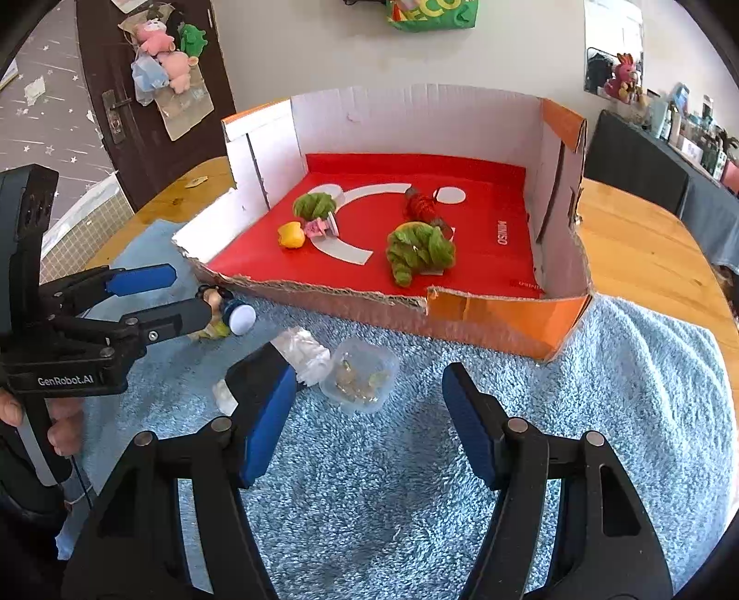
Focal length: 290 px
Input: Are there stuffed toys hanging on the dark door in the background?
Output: Yes, several stuffed toys are hanging on the dark door.
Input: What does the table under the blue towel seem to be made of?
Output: Light-coloured wood
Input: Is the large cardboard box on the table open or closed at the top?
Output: The large cardboard box is open at the top.
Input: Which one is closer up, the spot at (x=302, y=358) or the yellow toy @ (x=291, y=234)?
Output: the spot at (x=302, y=358)
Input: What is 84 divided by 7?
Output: Twelve
